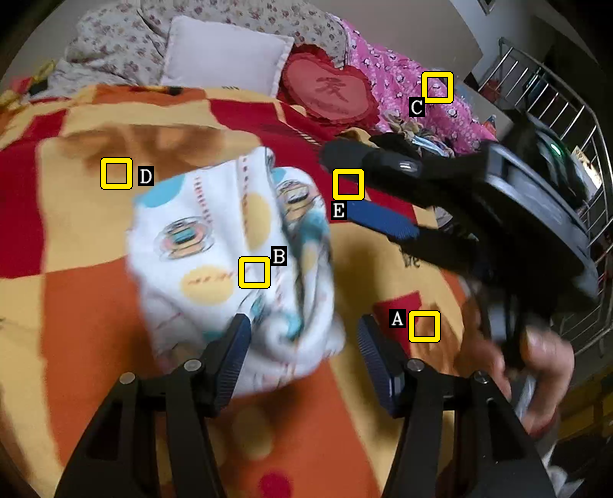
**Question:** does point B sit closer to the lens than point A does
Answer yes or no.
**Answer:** yes

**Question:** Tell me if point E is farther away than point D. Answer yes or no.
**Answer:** yes

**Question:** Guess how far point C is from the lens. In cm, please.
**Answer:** 76.5

